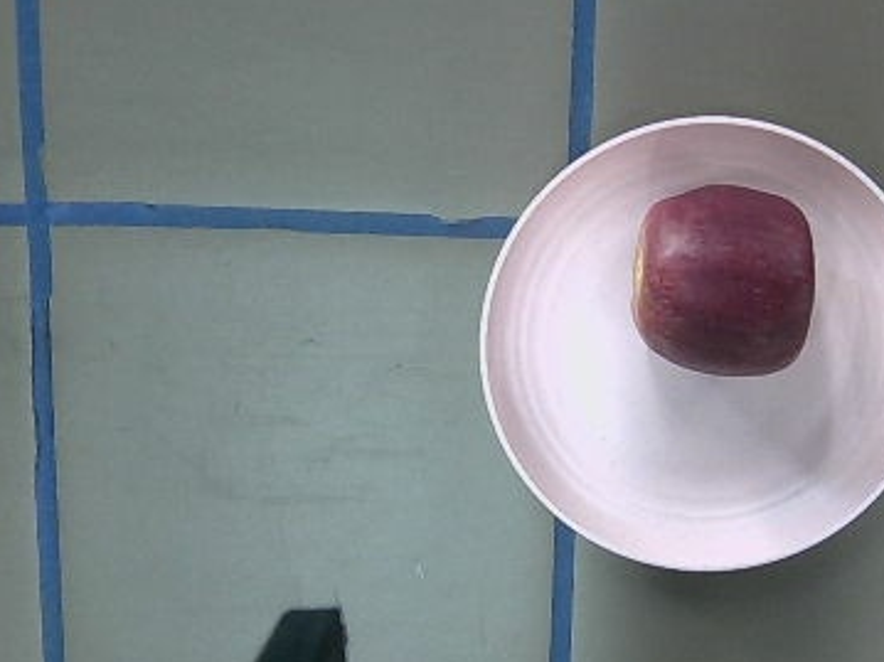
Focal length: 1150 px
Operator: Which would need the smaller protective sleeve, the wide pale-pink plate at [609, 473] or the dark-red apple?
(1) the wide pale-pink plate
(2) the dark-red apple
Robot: (2)
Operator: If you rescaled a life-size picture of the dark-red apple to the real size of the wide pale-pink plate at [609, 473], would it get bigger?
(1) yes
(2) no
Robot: (1)
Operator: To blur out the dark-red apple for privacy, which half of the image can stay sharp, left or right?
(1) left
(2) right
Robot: (1)
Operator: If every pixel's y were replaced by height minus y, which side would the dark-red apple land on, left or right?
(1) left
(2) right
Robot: (2)
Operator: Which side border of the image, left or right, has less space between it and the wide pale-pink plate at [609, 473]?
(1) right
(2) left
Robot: (1)
